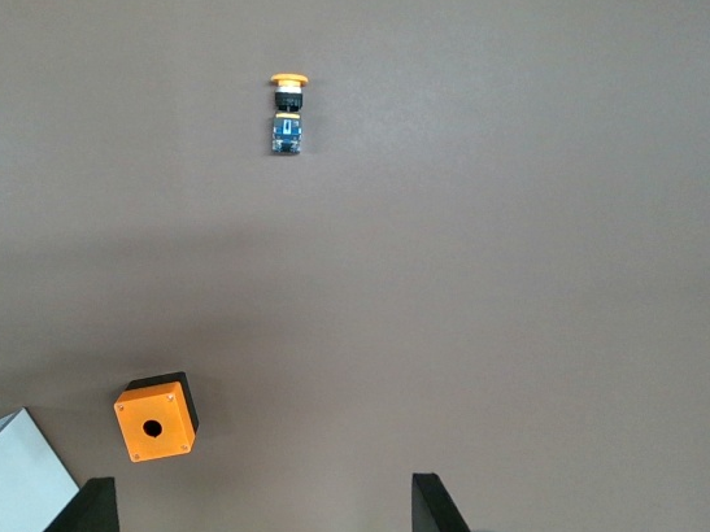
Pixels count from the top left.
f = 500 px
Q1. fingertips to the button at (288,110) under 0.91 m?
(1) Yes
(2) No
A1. (1) Yes

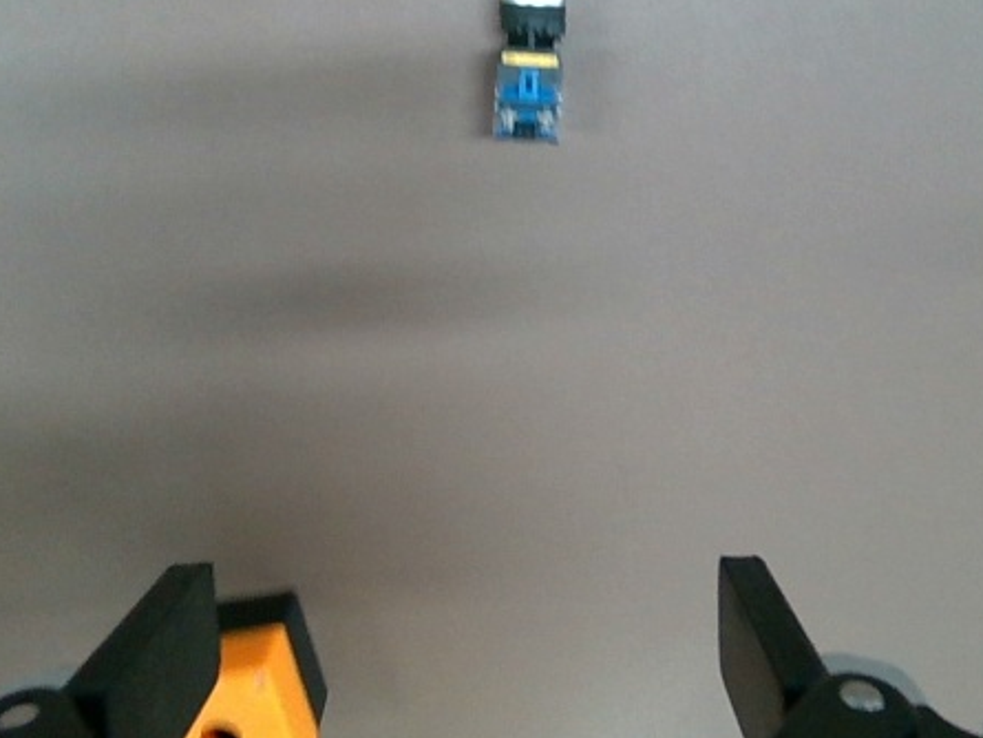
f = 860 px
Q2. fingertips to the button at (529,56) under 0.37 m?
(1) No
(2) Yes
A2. (2) Yes

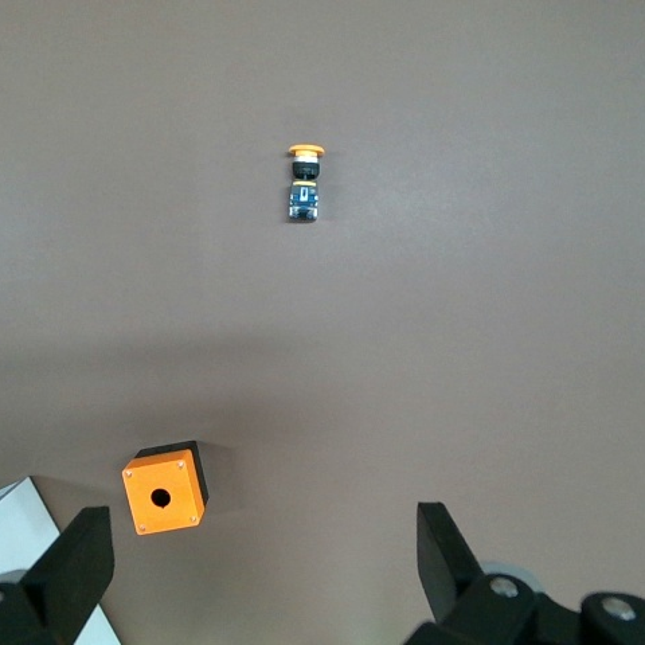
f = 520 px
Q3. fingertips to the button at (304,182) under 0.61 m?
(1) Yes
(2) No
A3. (1) Yes

